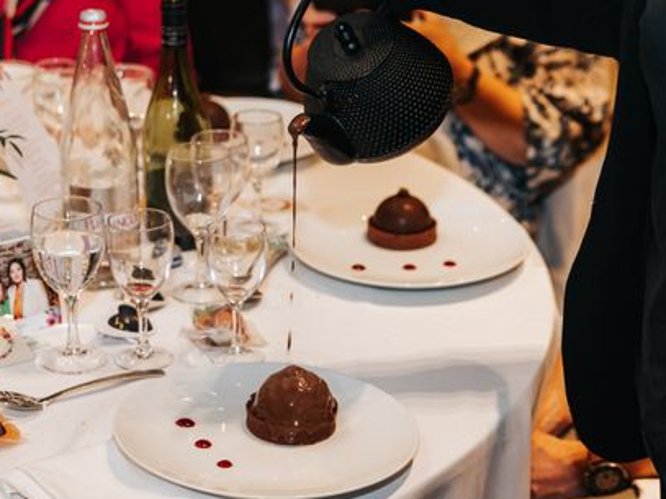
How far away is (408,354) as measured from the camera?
172 centimetres

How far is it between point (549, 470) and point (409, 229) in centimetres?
43

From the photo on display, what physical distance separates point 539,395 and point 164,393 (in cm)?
50

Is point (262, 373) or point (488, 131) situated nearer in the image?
point (262, 373)

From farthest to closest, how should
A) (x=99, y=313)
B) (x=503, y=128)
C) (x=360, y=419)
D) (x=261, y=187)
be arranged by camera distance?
(x=503, y=128) > (x=261, y=187) > (x=99, y=313) > (x=360, y=419)

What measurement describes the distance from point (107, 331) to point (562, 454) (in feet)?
2.51

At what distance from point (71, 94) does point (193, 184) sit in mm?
255

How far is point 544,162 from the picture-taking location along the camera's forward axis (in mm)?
2841

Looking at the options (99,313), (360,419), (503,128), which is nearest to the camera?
(360,419)

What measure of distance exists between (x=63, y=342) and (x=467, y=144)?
135cm

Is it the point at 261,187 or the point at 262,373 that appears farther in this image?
the point at 261,187

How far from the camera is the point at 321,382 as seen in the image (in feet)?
4.86

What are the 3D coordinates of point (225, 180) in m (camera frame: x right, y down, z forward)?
(-0.15, -0.09, 1.89)

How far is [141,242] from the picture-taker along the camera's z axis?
1.64 meters

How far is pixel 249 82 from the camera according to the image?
367 centimetres

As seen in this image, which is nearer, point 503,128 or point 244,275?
point 244,275

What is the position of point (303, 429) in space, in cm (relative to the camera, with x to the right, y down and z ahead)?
(-3, 19, 146)

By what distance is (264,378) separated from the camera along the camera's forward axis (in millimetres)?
1593

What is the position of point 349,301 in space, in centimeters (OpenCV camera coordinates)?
(2, 7, 186)

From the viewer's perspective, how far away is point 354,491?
1.40 metres

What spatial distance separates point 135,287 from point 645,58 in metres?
0.65

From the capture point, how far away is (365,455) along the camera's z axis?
4.73ft

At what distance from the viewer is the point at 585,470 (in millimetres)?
2097
